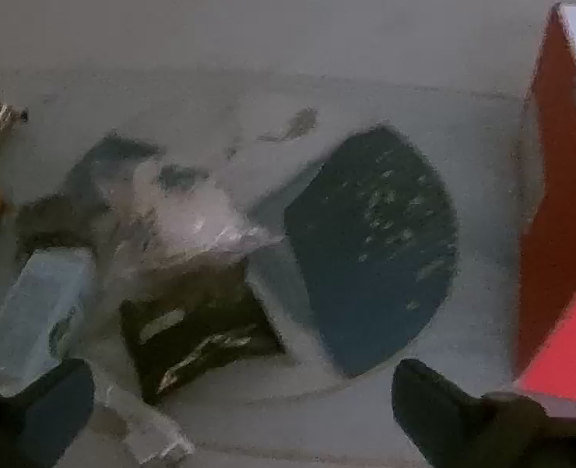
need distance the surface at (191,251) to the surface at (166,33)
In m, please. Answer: Just about 0.294 metres.
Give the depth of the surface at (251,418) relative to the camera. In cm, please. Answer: That's 25.7 centimetres.
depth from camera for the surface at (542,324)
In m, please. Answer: 0.248 metres.
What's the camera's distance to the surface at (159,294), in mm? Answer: It's roughly 267 millimetres from the lens.
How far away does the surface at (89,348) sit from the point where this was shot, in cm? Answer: Around 27.8 centimetres.
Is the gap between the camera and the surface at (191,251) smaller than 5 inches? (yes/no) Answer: No
